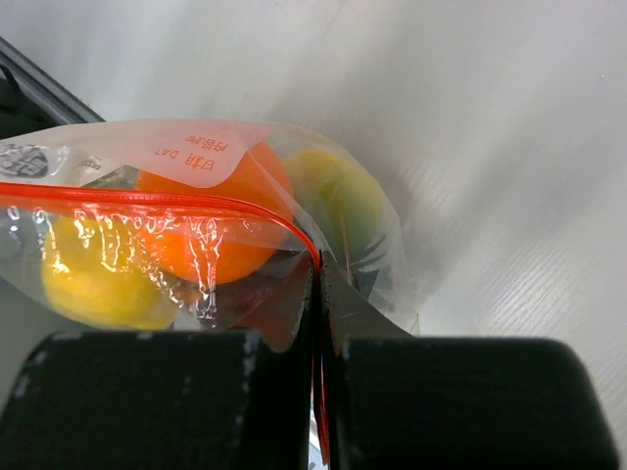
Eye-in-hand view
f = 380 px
Q1. Distance from camera to point (444, 49): does it exceed 20 cm?
A1. yep

Q2. What's the depth to point (492, 151)?
A2. 28.4 cm

Q3. Do you think point (262, 82) or point (557, 256) is closer to the camera?
A3. point (557, 256)

